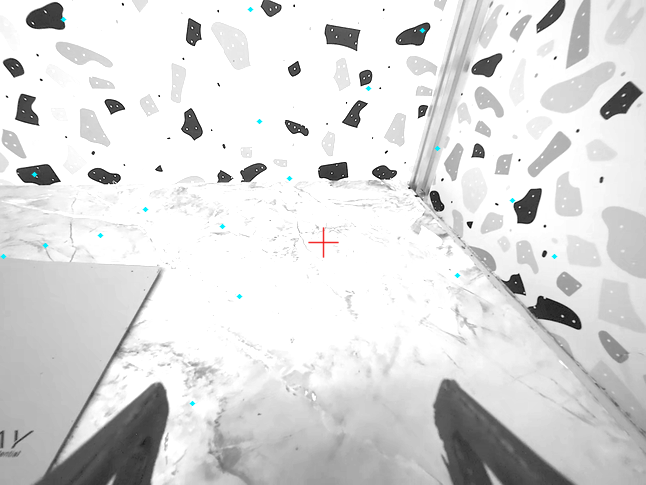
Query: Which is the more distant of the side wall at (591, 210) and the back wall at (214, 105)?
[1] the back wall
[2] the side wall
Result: 1
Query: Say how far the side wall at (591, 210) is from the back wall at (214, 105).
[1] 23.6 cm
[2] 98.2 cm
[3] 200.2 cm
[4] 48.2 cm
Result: 4
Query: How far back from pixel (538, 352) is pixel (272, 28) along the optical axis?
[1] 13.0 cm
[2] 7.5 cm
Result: 1
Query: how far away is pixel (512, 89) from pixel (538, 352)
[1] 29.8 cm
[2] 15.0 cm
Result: 1
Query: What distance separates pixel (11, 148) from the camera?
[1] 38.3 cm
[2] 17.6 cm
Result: 1
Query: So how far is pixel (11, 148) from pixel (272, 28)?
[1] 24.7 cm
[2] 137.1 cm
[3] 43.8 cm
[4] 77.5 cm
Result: 3
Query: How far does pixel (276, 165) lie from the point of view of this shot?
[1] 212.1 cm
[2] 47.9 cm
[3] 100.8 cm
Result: 2
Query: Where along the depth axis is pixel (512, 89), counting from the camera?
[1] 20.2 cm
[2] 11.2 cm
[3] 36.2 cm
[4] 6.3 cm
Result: 3
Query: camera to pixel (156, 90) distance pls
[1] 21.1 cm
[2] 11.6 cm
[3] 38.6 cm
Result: 3
